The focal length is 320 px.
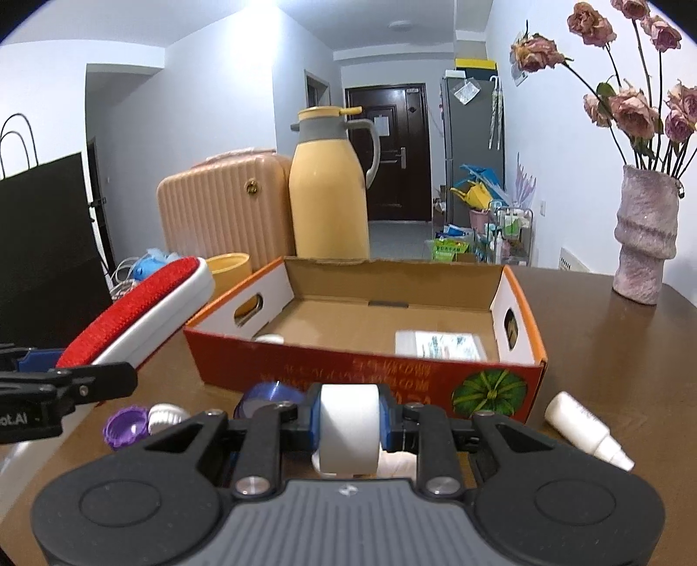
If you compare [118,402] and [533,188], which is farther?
[533,188]

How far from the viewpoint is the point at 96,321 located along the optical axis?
0.160 meters

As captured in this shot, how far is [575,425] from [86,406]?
1.056 feet

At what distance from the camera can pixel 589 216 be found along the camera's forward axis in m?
0.987

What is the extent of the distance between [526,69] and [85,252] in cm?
75.6

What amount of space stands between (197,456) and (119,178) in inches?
177.63

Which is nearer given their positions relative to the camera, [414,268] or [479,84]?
[414,268]

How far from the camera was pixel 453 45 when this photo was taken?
3.091 metres

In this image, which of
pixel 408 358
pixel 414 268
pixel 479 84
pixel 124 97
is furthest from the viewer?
pixel 124 97

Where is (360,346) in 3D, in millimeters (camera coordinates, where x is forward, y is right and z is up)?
(376, 13, -37)

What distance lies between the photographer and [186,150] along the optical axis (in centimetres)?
271.6

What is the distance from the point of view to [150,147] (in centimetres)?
278.9

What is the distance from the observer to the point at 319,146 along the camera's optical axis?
50.1 centimetres

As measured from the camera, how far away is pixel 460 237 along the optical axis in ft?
8.927

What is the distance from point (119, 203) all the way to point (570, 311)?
4567 millimetres

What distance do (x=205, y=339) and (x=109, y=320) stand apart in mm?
132

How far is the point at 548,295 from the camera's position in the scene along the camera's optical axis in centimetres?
46.6

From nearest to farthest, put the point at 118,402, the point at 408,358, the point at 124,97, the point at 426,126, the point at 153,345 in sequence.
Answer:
the point at 153,345
the point at 408,358
the point at 118,402
the point at 124,97
the point at 426,126

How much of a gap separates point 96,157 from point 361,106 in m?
3.883

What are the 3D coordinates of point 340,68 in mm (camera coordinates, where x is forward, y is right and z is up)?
(3806, -130, 3659)

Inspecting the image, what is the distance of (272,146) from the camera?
8.299 ft

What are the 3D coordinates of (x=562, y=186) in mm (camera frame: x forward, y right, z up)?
(1250, 1042, 626)

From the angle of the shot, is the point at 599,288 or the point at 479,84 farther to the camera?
the point at 479,84
